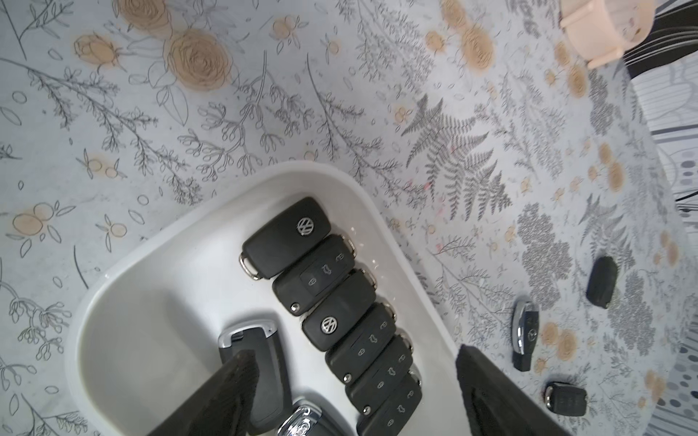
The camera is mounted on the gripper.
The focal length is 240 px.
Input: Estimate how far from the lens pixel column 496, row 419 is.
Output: around 7.4 centimeters
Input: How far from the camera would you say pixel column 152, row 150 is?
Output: around 16.6 centimeters
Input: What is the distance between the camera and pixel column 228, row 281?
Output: around 18.0 centimeters
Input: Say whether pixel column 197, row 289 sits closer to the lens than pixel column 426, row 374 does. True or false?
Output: true
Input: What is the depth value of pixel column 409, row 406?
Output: around 22.0 centimeters
